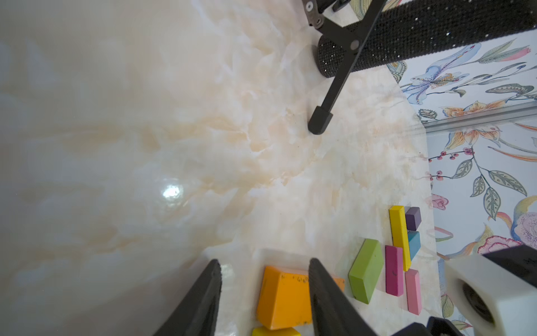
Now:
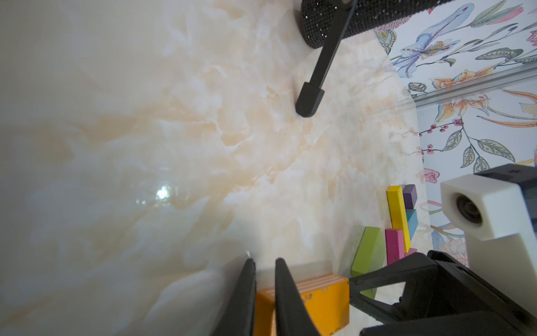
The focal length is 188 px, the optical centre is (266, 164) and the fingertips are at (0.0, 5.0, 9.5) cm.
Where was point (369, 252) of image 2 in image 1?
[367, 261]
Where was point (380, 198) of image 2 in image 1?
[382, 215]
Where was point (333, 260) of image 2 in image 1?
[332, 261]
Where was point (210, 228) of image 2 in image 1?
[237, 211]
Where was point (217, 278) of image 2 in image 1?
[239, 250]
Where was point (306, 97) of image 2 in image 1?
[317, 118]
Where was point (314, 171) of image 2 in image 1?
[320, 180]
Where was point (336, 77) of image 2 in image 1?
[345, 101]
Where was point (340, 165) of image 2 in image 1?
[344, 179]
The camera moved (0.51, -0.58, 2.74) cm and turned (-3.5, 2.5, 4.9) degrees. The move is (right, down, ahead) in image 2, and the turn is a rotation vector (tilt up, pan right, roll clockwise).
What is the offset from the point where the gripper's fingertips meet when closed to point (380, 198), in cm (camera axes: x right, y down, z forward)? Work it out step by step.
Same point in image 1: (382, 215)
Lens distortion: small
Without the rotation = (382, 215) rotated by (3.5, -2.5, -4.9) degrees = (373, 192)
Shift in x = 373 − 380 = -7 px, too small to triangulate
Depth ≈ 26.5 cm
Right of the camera ≈ 16.1 cm
Down from the camera ≈ 4.5 cm
Offset = (right, down, depth) − fingertips = (16.1, 4.5, 26.5) − (0.0, 5.0, 9.5) = (16.1, -0.5, 17.0) cm
Would the fingertips close on that exact spot? no
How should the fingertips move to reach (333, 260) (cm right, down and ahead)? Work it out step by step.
Same point in image 1: (332, 261)
Lens distortion: small
Without the rotation = (332, 261) rotated by (3.5, -2.5, -4.9) degrees = (328, 240)
Shift in y = 240 − 260 = -20 px
Pixels from centre = 240 − 164 = 76 px
Depth = (focal length × move down − pixels from centre × move ahead) ÷ shift = (188 × (-0.58) − 76 × 2.74) ÷ (-20) = (-109.04 − 208.24) ÷ (-20) = -317.28 ÷ (-20) = 15.9 cm
Right of the camera ≈ 5.7 cm
Down from the camera ≈ 7.6 cm
Offset = (right, down, depth) − fingertips = (5.7, 7.6, 15.9) − (0.0, 5.0, 9.5) = (5.7, 2.6, 6.4) cm
Would the fingertips close on that exact spot? no
